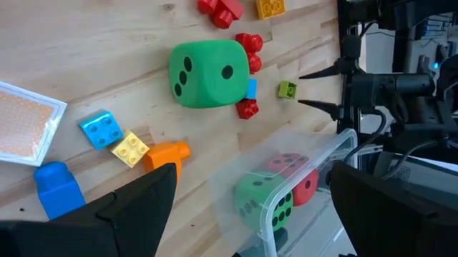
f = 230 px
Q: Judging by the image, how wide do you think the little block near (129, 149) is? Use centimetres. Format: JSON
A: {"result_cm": 3.2}
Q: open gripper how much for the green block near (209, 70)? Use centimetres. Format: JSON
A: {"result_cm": 10.4}
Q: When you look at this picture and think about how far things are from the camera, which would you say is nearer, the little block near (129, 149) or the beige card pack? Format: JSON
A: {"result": "beige card pack"}
